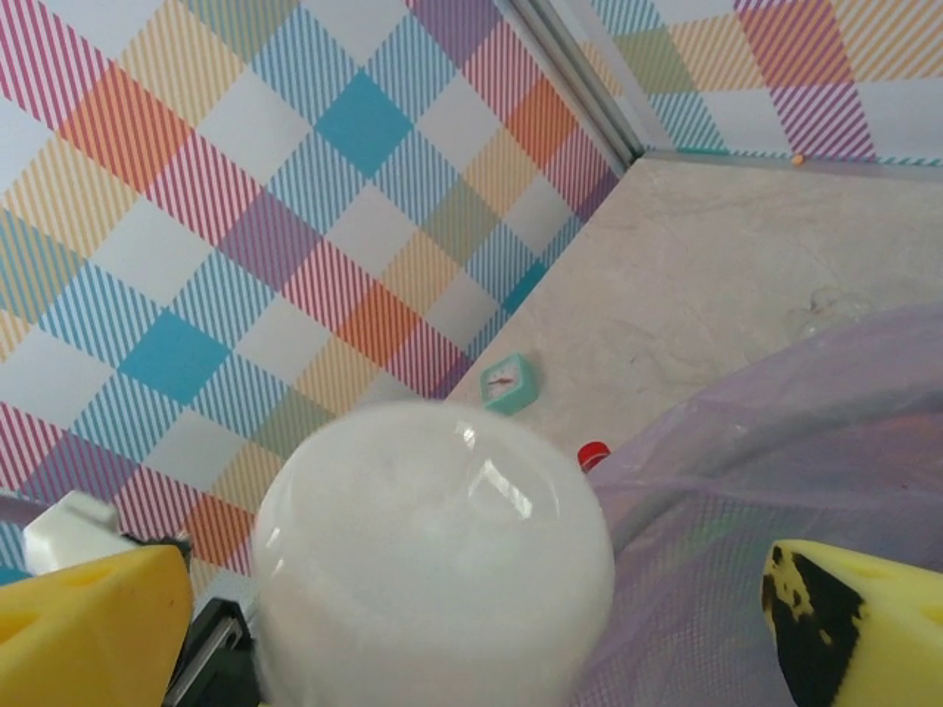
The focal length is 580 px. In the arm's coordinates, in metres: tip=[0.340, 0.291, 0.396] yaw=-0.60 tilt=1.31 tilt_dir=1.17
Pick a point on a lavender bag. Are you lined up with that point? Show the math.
Lavender bag: at (796, 486)
Going straight down, the gripper lands: below the picture
Error right in the picture ≈ 0.041 m
Error up in the picture ≈ 0.055 m
Picture right, in the arm's axes = (cos(yaw), sin(yaw)) = (cos(-0.60), sin(-0.60)) = (0.825, -0.565)
Picture up, in the arm's axes = (-sin(yaw), cos(yaw)) = (0.565, 0.825)
Move = error right × picture right + error up × picture up = 0.041 × (0.825, -0.565) + 0.055 × (0.565, 0.825) = (0.065, 0.022) m
Target = tip + move = (0.340, 0.291) + (0.065, 0.022) = (0.405, 0.313) m
Length of the move = √(0.065² + 0.022²) = 0.069 m
Lined up (within 0.02 m)? 0.069 ≥ 0.02, so no
